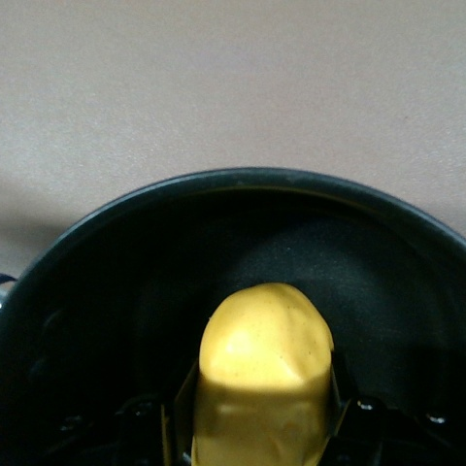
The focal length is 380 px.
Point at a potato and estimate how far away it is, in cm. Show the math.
Pixel: (260, 373)
Edges: (198, 374), (333, 374)
Size in pixels = 333 - 198 = 135 px
Actual size ≈ 5.1 cm
Distance from the camera = focal length × actual size / size in pixels = 380 × 5.1 / 135 = 14.4 cm
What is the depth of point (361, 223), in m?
0.164
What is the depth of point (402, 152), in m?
0.168
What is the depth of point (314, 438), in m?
0.134
